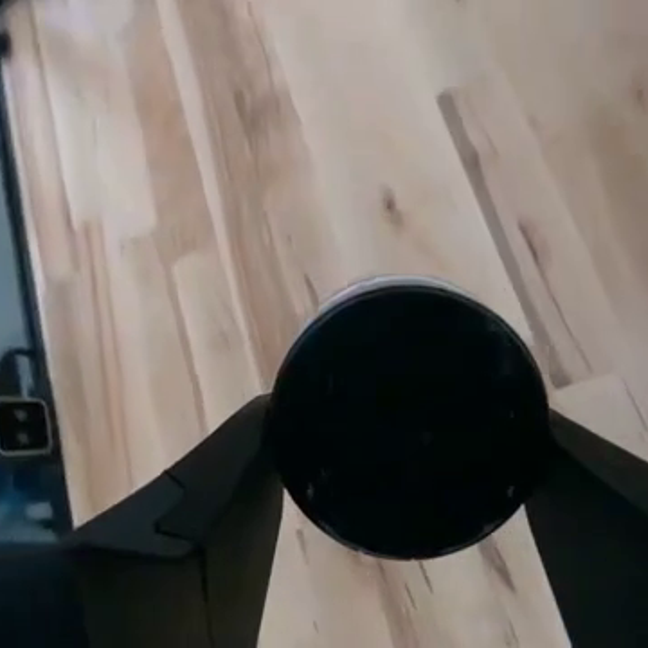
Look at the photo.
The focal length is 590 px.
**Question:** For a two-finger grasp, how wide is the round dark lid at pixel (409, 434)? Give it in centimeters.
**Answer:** About 4.3cm.

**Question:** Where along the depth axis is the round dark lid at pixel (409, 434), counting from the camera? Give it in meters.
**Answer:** About 0.090m.

